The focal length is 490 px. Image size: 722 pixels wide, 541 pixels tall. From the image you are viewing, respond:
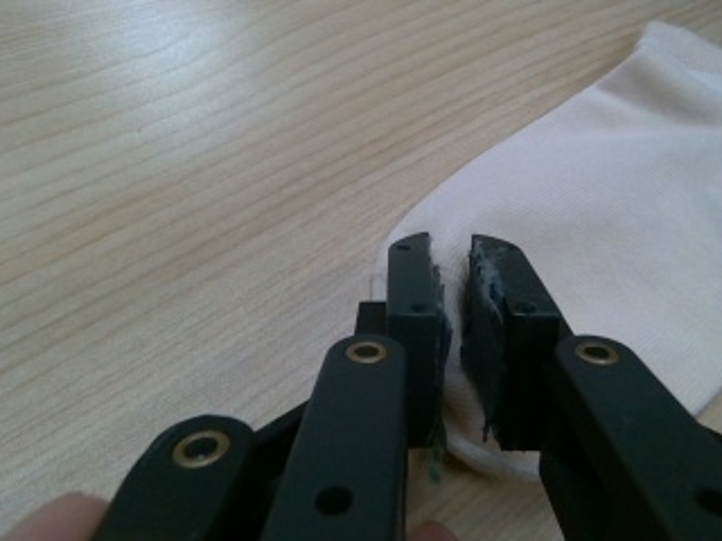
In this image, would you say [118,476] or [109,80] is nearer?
[118,476]

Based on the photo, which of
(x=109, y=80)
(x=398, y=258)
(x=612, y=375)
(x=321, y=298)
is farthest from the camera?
(x=109, y=80)

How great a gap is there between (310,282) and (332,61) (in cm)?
7.8

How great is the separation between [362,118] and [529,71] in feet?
0.201

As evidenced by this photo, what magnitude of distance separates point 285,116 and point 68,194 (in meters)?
0.058

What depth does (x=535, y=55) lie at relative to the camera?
0.531 ft

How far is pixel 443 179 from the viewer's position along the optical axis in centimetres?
13.3

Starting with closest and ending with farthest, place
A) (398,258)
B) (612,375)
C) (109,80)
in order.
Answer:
(612,375) → (398,258) → (109,80)

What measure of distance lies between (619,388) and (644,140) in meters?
0.099

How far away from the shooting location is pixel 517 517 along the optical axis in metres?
0.093

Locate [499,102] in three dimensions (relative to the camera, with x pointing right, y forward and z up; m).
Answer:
(0.043, 0.149, 0.052)

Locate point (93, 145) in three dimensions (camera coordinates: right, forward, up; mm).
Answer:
(-69, 132, 32)

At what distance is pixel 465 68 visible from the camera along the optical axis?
15.6 cm

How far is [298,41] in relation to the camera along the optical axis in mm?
158

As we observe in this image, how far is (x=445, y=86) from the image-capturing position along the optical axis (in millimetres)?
151

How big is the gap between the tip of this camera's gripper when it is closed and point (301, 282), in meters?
0.033

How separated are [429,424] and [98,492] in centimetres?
6.3

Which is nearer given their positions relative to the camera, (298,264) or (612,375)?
(612,375)

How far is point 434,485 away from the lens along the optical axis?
9.3cm

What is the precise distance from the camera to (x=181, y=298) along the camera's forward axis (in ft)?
0.368

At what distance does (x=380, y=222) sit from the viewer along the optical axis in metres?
0.125

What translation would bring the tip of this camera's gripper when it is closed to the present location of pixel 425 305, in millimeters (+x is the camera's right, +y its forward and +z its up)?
(-9, -35, 2)

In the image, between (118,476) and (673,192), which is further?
(673,192)

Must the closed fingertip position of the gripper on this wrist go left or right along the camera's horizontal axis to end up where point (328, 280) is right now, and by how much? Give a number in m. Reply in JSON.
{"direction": "left", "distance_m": 0.027}

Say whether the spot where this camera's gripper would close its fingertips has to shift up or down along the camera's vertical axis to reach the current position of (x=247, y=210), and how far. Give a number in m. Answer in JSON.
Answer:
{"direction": "up", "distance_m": 0.022}

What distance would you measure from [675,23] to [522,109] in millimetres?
89

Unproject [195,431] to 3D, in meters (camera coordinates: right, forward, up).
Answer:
(-0.020, 0.062, -0.020)
